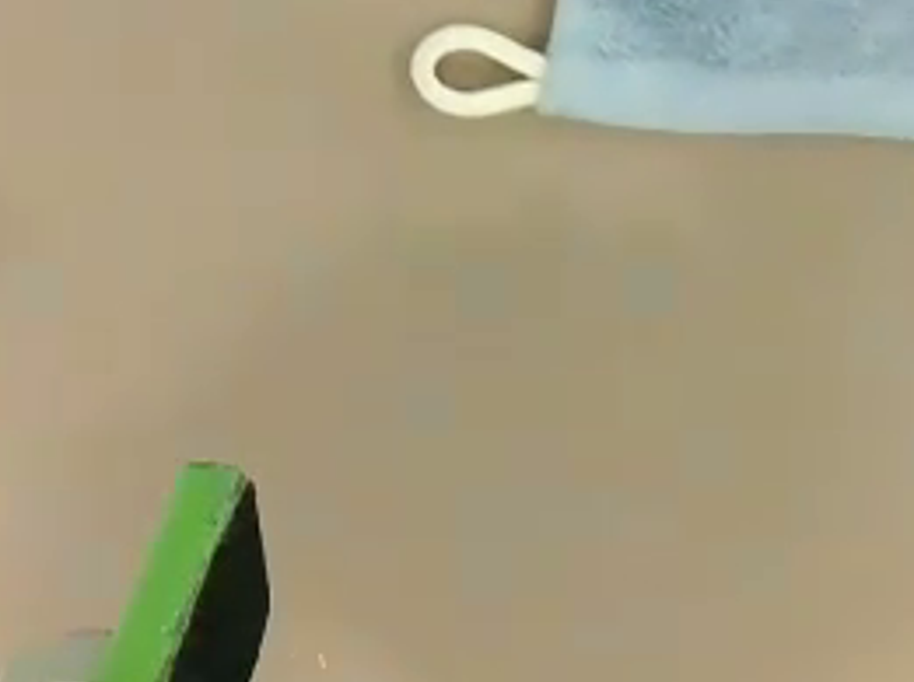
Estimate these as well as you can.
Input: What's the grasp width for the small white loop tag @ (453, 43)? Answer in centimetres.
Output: 2.2
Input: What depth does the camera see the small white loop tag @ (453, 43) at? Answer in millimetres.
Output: 302
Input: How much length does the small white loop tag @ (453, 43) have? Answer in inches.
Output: 1.3
